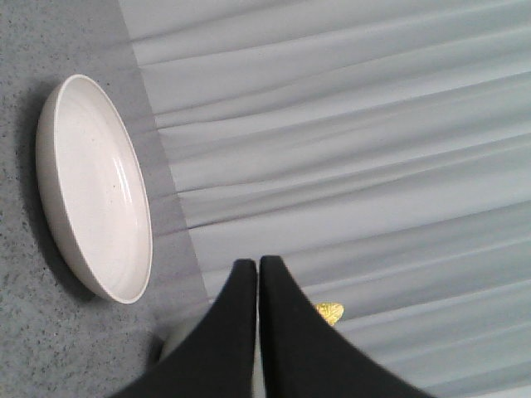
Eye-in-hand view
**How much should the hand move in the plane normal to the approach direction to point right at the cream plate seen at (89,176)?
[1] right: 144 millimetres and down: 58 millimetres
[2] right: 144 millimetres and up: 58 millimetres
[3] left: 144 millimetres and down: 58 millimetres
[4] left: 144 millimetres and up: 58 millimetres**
3

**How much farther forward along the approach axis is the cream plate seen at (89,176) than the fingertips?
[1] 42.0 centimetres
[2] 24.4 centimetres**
2

